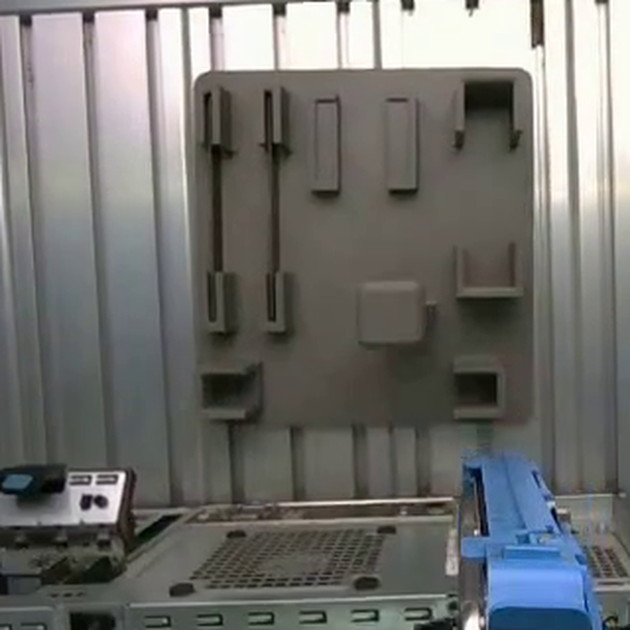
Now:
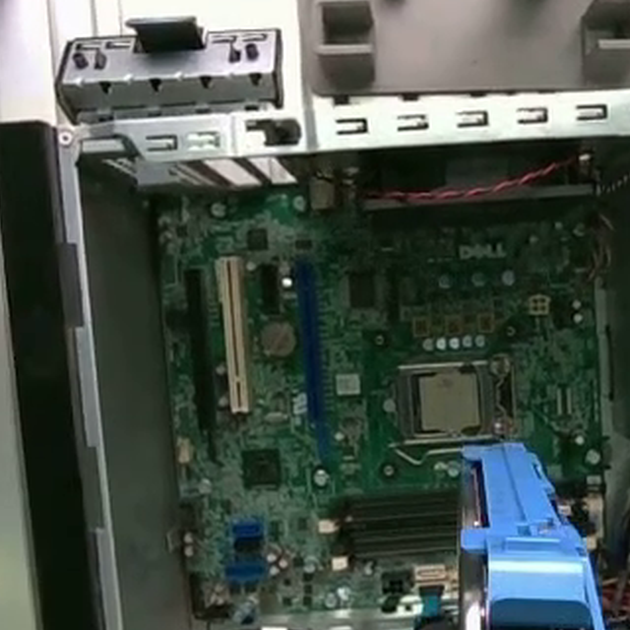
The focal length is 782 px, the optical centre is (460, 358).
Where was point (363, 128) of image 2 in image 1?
[167, 624]
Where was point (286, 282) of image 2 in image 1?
hidden
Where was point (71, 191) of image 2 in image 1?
out of view
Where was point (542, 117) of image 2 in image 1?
[322, 617]
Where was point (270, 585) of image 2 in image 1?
out of view
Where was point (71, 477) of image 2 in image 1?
out of view
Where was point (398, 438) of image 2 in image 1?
out of view
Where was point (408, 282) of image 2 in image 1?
hidden
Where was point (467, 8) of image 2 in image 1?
[348, 352]
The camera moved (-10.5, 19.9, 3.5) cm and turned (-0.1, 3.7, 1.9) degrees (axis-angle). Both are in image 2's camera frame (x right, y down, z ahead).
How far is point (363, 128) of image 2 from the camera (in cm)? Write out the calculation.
In image 1: (167, 624)
Lens distortion: small
With the camera's turn undone = (167, 624) rotated by (0.1, -3.7, -1.9) degrees = (117, 640)
Shift in y = 640 - 128 = 512 px
Pixels from centre = 640 - 358 = 282 px
Depth = (focal length * move down - pixels from centre * move ahead) / shift = (782 * 19.9 - 282 * 3.5) / 512 = (15561.8 - 987) / 512 = 14574.8 / 512 = 28.5 cm
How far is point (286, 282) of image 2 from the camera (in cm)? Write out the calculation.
In image 1: hidden, so can't triangulate
Depth by eye: about 42.6 cm
